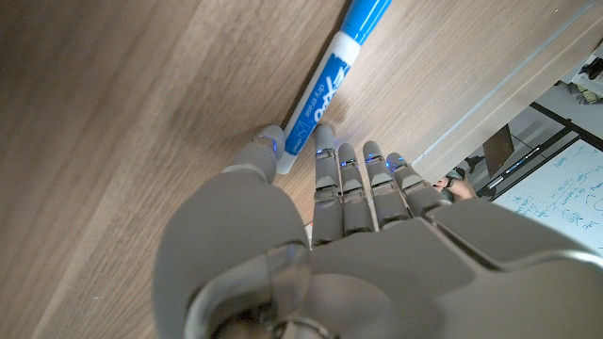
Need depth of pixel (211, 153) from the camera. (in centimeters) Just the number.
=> 12.2
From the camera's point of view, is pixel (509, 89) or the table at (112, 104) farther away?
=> pixel (509, 89)
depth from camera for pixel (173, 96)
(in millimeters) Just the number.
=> 91
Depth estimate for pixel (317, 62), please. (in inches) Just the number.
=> 4.5
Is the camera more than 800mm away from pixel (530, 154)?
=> yes
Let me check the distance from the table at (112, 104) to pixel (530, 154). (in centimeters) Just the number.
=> 244.9
